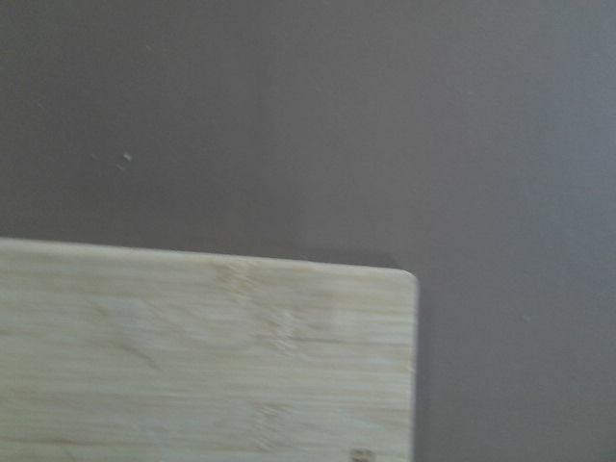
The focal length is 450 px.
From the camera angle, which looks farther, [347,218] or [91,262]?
[347,218]

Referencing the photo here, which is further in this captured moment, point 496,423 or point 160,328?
point 496,423

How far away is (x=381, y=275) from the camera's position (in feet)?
0.707

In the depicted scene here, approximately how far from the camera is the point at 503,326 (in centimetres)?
23.9

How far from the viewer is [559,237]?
23.9cm

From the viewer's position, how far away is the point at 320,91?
224mm

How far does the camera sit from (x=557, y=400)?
24.3cm

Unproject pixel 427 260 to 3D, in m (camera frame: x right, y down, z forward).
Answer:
(0.062, 0.014, 0.233)

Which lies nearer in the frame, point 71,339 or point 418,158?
point 71,339

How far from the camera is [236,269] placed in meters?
0.208

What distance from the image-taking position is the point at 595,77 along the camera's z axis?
236mm

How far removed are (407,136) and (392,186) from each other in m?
0.027

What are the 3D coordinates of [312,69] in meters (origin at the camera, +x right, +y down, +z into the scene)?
(0.002, -0.082, 0.223)

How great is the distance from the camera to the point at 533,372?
9.51 inches

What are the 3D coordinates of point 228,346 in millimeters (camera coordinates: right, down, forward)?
(-37, 53, 209)

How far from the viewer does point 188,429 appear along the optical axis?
0.209 meters

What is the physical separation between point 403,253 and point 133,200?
138mm

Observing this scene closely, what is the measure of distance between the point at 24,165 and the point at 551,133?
0.873 ft

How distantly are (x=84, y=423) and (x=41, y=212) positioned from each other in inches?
4.01

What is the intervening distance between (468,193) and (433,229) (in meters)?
0.026

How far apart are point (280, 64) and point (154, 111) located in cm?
6.6
